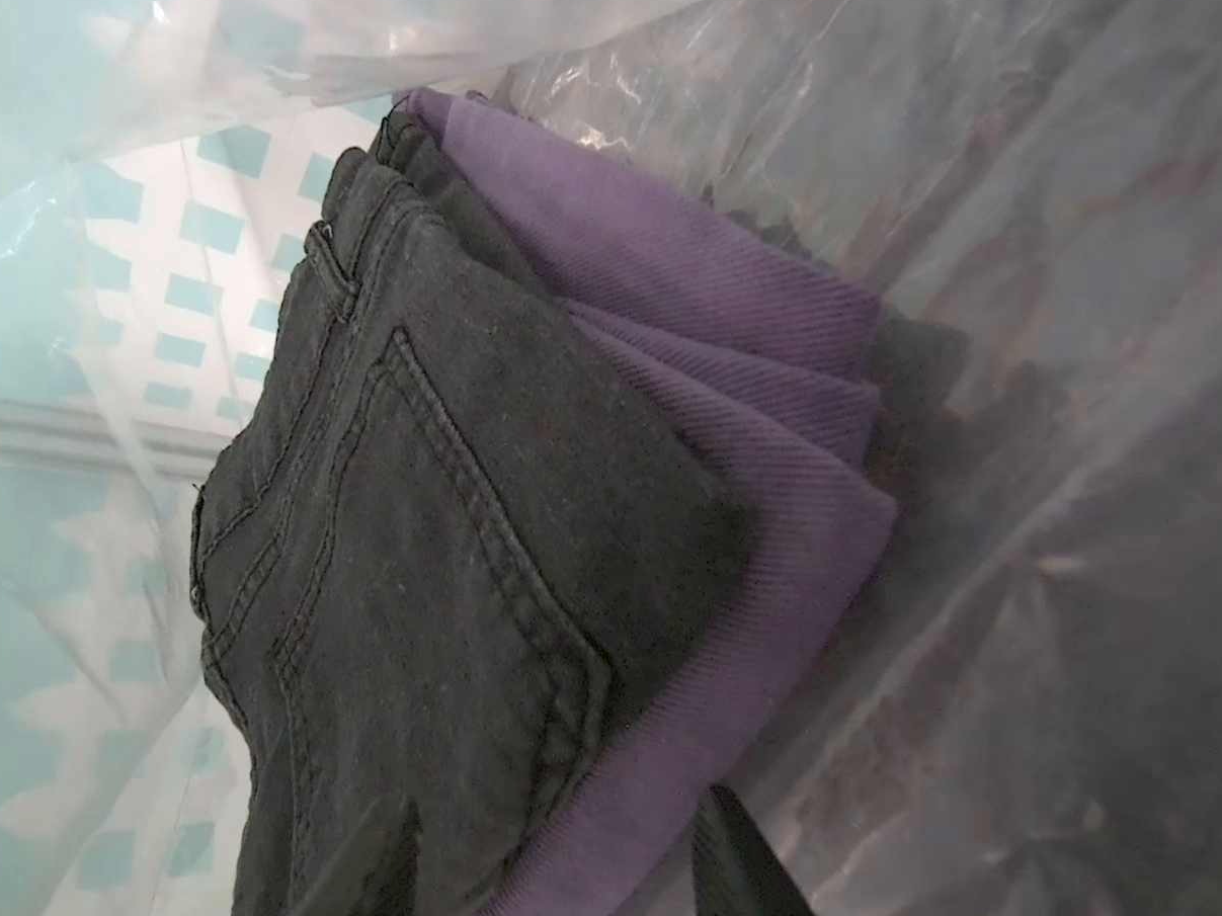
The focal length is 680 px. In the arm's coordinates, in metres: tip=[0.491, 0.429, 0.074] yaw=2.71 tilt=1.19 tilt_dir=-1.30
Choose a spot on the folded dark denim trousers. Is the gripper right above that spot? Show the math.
Folded dark denim trousers: at (437, 501)
Where the gripper would land: (816, 818)
Gap right in the image ≈ -0.054 m
Gap up in the image ≈ 0.059 m
Image right, in the arm's axes = (cos(yaw), sin(yaw)) = (cos(2.71), sin(2.71)) = (-0.908, 0.418)
Image up, in the arm's axes = (-sin(yaw), cos(yaw)) = (-0.418, -0.908)
Move = gap right * image right + gap up * image up = -0.054 * (-0.908, 0.418) + 0.059 * (-0.418, -0.908) = (0.024, -0.076) m
Goal = tip + move = (0.491, 0.429) + (0.024, -0.076) = (0.515, 0.353) m
Distance to move = sqrt(0.024^2 + (-0.076)^2) = 0.080 m
Lined up (within 0.02 m)? 0.080 >= 0.02, so no
